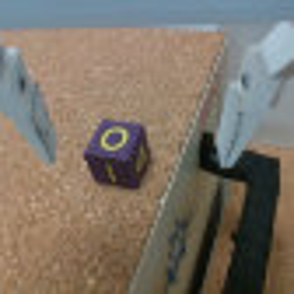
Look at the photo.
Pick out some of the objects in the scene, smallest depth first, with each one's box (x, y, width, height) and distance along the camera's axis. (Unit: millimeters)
- purple cube: [84, 119, 66, 70]; 250 mm
- black plastic bracket: [200, 133, 80, 161]; 301 mm

